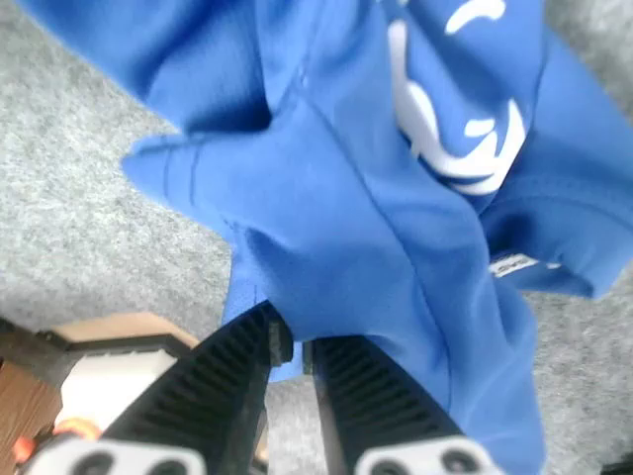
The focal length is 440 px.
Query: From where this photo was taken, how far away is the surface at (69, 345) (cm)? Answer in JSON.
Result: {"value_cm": 23.0}
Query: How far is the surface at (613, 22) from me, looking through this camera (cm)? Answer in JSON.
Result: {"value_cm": 11.6}
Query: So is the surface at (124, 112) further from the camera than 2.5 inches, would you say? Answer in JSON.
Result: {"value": true}
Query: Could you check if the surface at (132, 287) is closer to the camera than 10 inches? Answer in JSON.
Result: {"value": true}
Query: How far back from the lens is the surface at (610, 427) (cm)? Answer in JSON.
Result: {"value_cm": 21.1}
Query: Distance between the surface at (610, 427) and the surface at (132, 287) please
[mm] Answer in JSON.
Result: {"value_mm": 232}
